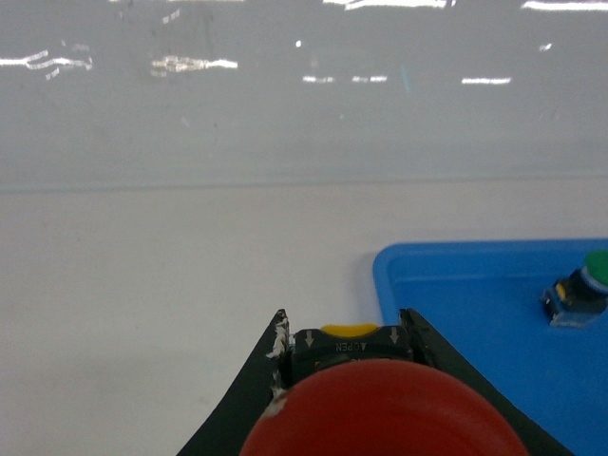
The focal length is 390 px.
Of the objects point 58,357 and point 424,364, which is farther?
point 58,357

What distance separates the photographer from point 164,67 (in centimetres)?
40.1

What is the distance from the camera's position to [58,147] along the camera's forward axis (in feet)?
1.425

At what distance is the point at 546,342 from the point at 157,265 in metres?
0.370

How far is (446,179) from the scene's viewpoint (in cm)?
50.2

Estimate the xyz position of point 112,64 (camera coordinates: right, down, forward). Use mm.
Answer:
(-204, -180, 394)

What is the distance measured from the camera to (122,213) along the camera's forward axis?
1.413 feet

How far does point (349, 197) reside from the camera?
465 mm

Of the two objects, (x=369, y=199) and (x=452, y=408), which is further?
(x=369, y=199)

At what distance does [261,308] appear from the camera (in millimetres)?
356

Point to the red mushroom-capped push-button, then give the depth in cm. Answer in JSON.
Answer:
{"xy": [379, 410], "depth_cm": 6.2}

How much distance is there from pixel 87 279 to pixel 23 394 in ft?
0.356

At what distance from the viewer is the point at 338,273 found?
385 mm

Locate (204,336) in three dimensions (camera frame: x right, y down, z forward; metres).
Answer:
(-0.093, 0.084, 0.335)

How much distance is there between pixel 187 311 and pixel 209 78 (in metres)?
0.245

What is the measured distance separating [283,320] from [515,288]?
35.6 centimetres

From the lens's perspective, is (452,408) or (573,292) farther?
(573,292)

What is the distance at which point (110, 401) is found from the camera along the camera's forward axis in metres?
0.295
